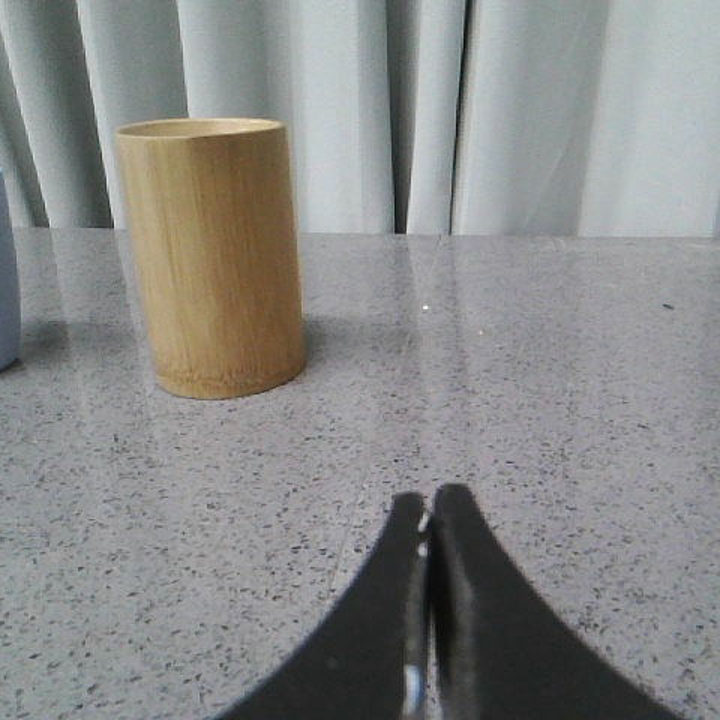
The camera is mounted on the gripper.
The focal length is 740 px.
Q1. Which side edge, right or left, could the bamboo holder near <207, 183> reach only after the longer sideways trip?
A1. right

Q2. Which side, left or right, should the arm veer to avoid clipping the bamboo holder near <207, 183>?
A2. right

